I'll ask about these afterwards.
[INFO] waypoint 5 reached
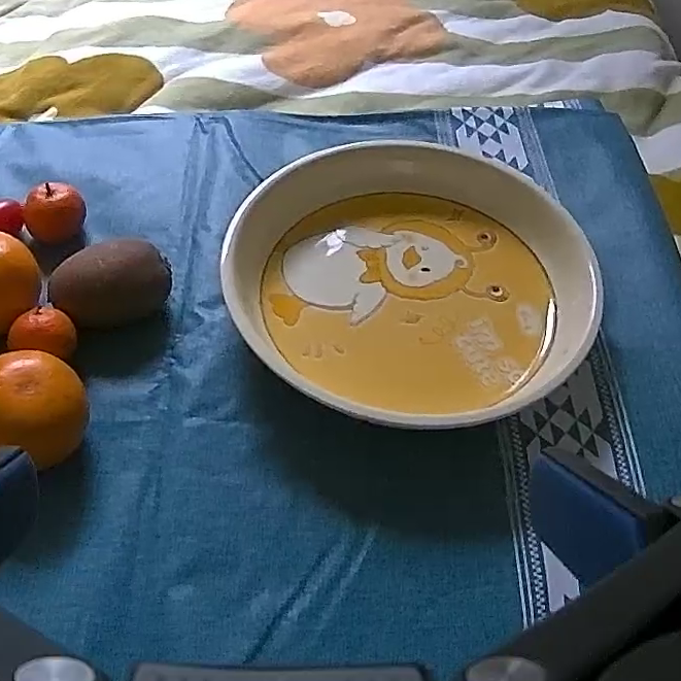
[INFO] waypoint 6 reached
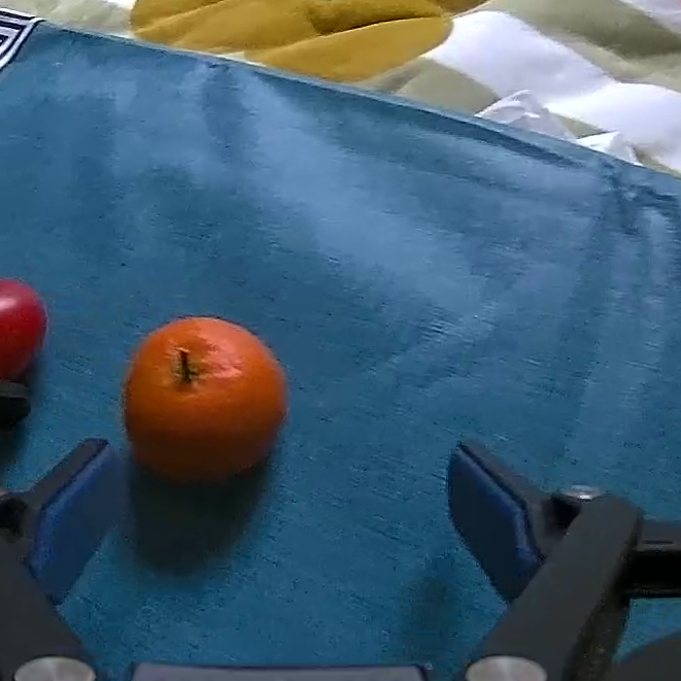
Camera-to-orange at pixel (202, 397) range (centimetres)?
16.9 cm
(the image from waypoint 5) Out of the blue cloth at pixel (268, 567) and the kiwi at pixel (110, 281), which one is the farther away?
the kiwi
